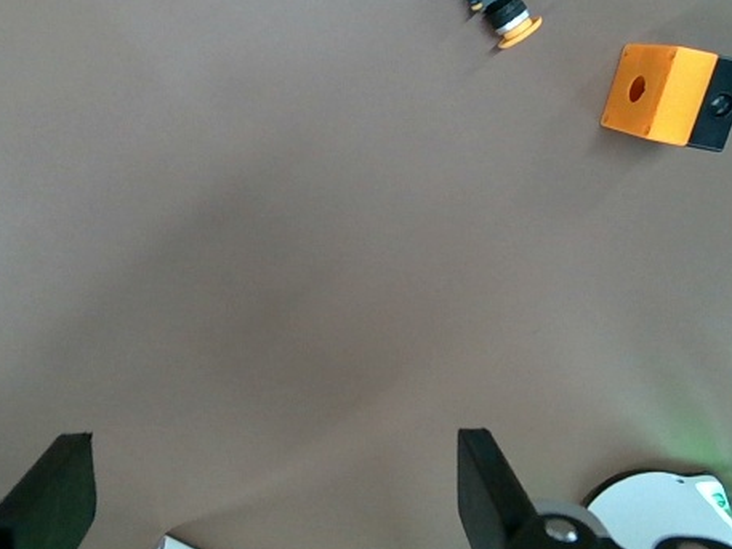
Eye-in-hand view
To push the orange-and-black cube at 673,100 away from the gripper, which side of it should your hand go on, left or right, as seen from the camera? -> left
If a plan requires the orange-and-black cube at 673,100 to be right of the gripper in the camera view, is that requirement met? -> yes
